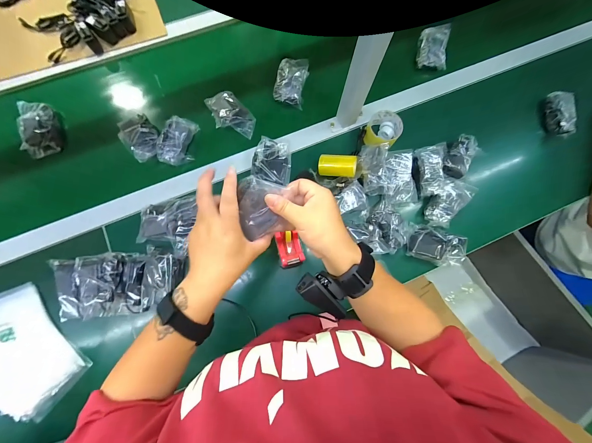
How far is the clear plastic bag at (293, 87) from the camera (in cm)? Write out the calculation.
Edges: (307, 59), (297, 108)
Actual size ~ 13.6 cm
Size in the image = sqrt((307 - 297)**2 + (108 - 59)**2) = 50 px
Focal length ~ 250 px
Depth = focal length * actual size / size in the image = 250 * 13.6 / 50 = 68.0 cm
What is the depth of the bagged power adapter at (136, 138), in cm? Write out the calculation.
Edges: (126, 119), (155, 155)
Actual size ~ 11.8 cm
Size in the image = sqrt((155 - 126)**2 + (155 - 119)**2) = 46 px
Depth = focal length * actual size / size in the image = 250 * 11.8 / 46 = 64.1 cm
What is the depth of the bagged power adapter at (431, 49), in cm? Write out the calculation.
Edges: (442, 24), (436, 70)
Actual size ~ 13.4 cm
Size in the image = sqrt((442 - 436)**2 + (70 - 24)**2) = 46 px
Depth = focal length * actual size / size in the image = 250 * 13.4 / 46 = 72.8 cm
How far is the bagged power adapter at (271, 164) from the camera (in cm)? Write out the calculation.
Edges: (252, 156), (291, 167)
Actual size ~ 9.8 cm
Size in the image = sqrt((291 - 252)**2 + (167 - 156)**2) = 41 px
Depth = focal length * actual size / size in the image = 250 * 9.8 / 41 = 59.8 cm
